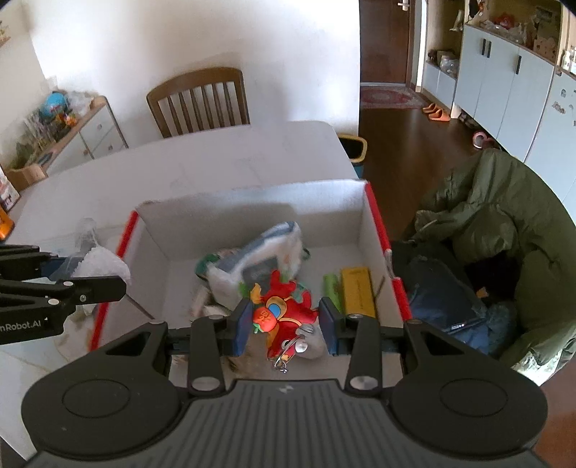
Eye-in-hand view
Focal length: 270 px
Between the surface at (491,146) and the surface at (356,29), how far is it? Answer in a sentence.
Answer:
From the surface at (356,29) to the surface at (491,146) it is 1466 millimeters.
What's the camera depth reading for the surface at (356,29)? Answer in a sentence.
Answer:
The estimated depth of the surface at (356,29) from the camera is 907 millimeters.
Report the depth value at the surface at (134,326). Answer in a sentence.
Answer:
As far as I can tell, the surface at (134,326) is 256 millimeters from the camera.
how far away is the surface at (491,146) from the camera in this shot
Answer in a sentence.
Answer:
Relative to the camera, the surface at (491,146) sits at a depth of 1559 millimeters.
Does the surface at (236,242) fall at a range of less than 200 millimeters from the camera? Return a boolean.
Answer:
false
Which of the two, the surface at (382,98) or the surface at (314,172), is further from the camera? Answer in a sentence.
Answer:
When the surface at (382,98) and the surface at (314,172) are compared by camera distance, the farther is the surface at (382,98).
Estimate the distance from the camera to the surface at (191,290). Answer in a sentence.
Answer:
The depth at the surface at (191,290) is 336 millimeters.
